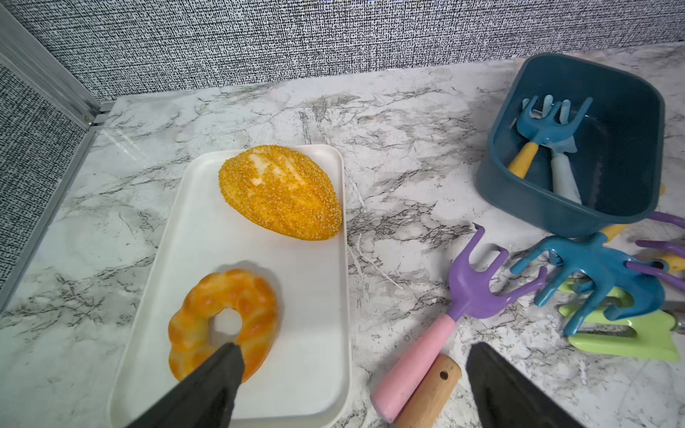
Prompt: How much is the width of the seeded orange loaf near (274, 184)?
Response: Approx. 8.8 centimeters.

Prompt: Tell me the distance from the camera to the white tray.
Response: Approx. 21.9 centimeters.

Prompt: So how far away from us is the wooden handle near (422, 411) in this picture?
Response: Approx. 19.6 centimeters.

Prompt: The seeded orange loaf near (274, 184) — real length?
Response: Approx. 15.6 centimeters.

